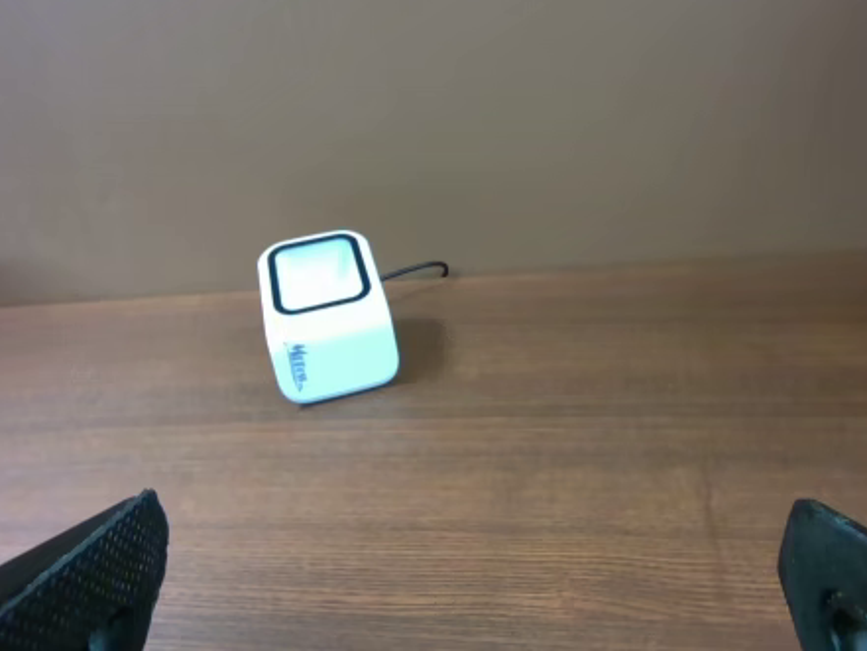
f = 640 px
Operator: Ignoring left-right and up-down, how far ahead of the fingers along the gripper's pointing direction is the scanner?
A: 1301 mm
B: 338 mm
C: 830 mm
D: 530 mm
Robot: B
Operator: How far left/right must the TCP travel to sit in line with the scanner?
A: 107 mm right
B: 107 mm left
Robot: B
